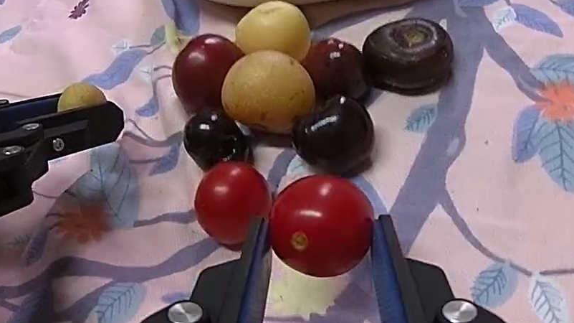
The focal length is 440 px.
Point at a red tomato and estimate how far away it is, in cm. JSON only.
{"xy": [319, 220], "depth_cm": 11.3}
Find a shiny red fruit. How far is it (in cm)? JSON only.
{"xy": [200, 68], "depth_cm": 20.5}
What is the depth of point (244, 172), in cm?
16.5
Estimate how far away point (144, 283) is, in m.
0.159
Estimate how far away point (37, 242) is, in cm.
17.6
